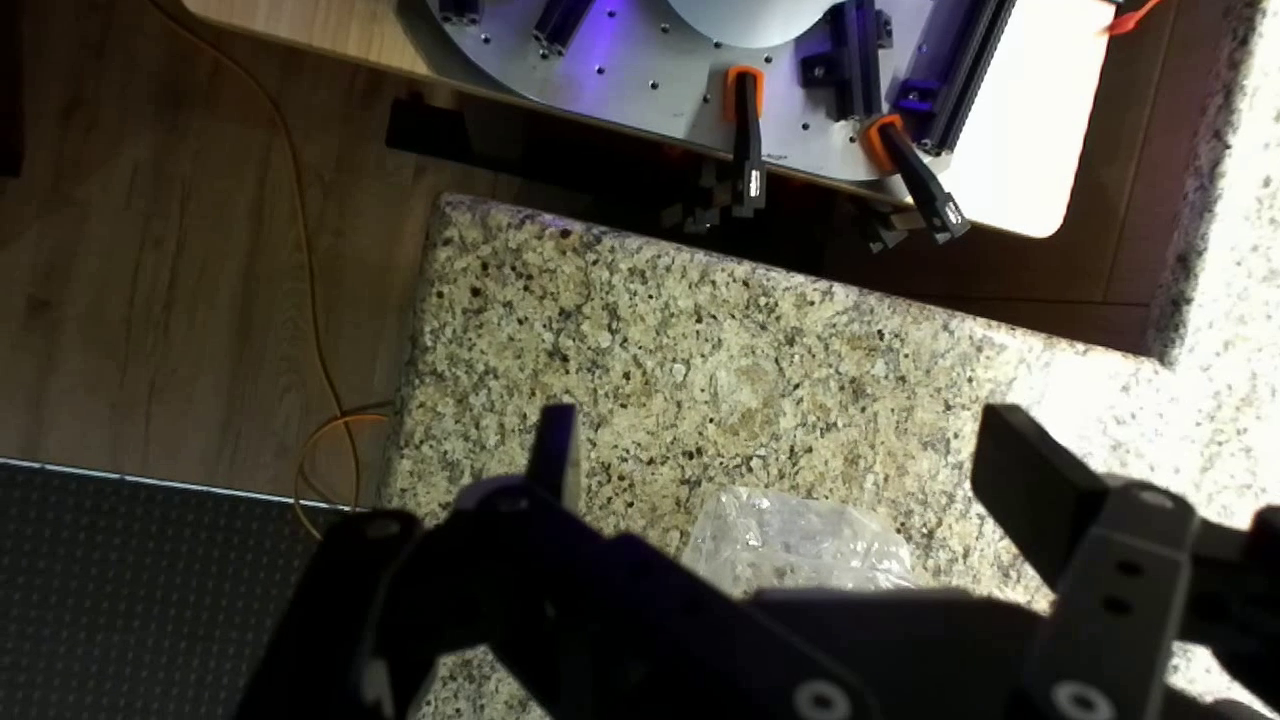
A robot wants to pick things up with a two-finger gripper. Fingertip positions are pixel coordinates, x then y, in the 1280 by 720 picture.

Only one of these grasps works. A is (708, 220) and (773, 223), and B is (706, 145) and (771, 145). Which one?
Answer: B

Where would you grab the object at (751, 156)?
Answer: [[698, 139], [782, 157]]

